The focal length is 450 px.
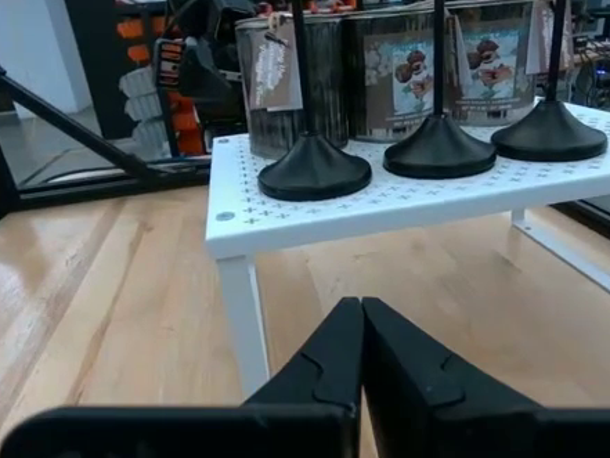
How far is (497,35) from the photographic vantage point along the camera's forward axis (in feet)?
1.084

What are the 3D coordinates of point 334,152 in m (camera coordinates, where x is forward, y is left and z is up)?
(0.262, -0.017, 0.044)

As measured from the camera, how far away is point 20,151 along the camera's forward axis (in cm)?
439.1

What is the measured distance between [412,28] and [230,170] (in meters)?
0.161

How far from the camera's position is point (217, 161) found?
1.133 feet

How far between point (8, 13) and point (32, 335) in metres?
5.064

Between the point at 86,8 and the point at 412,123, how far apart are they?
412.9cm

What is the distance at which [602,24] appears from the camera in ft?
14.516

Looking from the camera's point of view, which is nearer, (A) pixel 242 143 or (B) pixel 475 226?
(A) pixel 242 143

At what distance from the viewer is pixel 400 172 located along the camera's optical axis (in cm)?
26.9

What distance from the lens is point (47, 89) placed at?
4.523m

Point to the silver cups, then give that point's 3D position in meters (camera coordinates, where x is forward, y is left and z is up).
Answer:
(401,69), at (0.322, -0.069, 0.114)

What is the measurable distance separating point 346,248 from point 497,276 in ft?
0.510

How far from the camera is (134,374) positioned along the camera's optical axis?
0.338 m

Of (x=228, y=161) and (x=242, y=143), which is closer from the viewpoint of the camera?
(x=228, y=161)

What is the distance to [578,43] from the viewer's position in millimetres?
2571

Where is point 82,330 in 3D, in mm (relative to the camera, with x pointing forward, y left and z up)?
(398, 197, -90)

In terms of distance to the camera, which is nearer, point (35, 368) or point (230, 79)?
point (35, 368)

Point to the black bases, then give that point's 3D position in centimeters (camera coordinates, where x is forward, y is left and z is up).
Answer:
(314, 169), at (25.2, -0.6, 3.3)
